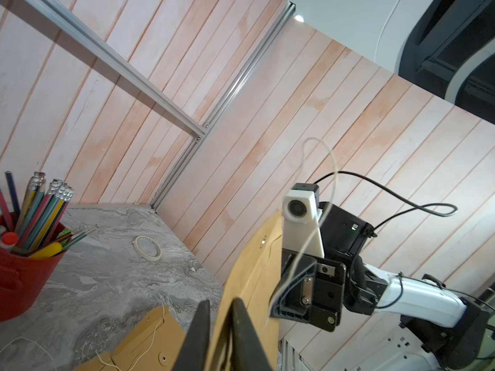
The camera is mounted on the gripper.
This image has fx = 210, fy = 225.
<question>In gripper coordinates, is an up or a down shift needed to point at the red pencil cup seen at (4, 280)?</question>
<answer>down</answer>
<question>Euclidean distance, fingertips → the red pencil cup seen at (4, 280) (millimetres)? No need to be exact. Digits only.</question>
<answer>332</answer>
